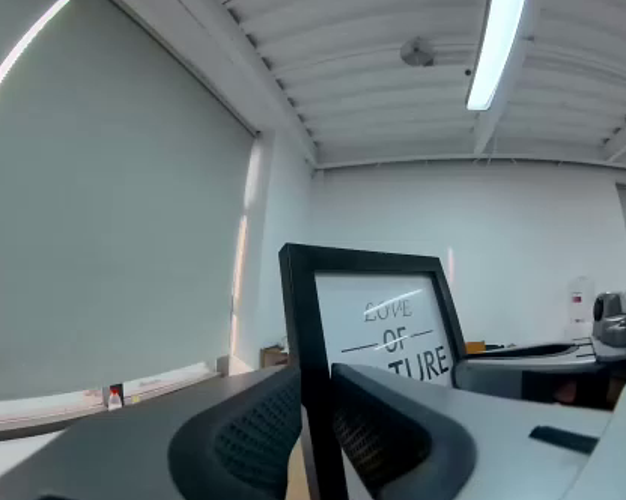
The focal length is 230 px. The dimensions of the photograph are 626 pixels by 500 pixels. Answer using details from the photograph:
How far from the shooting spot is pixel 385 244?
286.0 cm

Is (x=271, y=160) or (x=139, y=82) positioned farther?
(x=271, y=160)

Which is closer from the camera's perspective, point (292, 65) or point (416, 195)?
point (292, 65)

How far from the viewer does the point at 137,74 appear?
1005 mm

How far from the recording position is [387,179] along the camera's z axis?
3.010 metres

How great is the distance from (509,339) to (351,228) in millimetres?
2499

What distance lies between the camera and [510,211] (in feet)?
7.849

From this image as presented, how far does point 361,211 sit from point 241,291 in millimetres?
1907

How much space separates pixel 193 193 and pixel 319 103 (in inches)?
66.16

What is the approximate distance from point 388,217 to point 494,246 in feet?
4.663

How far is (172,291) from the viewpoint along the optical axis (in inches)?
54.60

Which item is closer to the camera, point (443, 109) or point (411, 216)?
point (443, 109)

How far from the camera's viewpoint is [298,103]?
89.35 inches

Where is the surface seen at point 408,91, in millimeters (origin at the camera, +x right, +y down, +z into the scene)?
(972, -1645, 1970)

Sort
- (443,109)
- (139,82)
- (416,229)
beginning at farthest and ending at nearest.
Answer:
1. (416,229)
2. (443,109)
3. (139,82)

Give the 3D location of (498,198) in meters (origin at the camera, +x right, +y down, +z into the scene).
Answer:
(2.452, -0.703, 2.471)

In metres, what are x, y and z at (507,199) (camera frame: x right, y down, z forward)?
(2.577, -0.686, 2.427)

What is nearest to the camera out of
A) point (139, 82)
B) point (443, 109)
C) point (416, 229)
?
point (139, 82)

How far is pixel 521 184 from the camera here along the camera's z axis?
237.8 cm

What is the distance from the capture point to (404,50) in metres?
1.143

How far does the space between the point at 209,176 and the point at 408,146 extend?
251.7 centimetres

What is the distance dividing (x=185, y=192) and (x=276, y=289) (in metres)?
1.211

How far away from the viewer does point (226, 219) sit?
1.911 m
